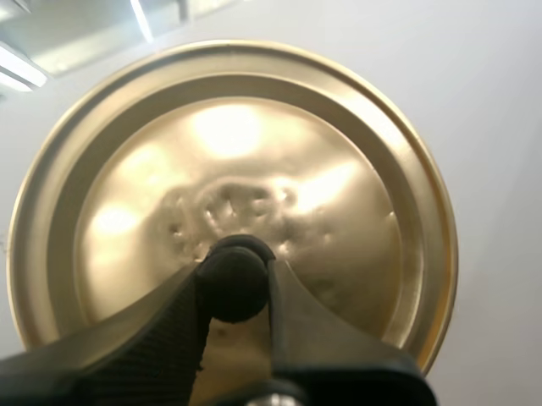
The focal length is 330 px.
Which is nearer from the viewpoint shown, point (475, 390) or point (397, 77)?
point (397, 77)

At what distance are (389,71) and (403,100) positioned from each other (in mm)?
40

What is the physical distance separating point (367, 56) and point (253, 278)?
1.246 feet

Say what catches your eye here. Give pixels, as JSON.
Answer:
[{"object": "lid", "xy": [237, 143]}]

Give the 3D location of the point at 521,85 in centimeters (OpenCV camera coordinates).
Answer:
(34.1, -16.4, 45.6)

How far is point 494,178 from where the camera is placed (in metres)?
0.460

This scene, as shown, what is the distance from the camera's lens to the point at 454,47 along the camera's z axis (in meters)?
0.427

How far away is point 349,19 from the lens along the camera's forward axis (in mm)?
396

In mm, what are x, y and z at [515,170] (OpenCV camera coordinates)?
(341, -45, 467)

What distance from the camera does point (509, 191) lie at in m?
0.468

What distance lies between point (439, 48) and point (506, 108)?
133 mm

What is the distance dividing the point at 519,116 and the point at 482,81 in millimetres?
79

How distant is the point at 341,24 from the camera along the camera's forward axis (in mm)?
395

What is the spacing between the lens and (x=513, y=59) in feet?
1.470

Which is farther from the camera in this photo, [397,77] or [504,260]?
[504,260]

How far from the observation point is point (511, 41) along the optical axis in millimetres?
440

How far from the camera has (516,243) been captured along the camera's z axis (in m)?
0.480
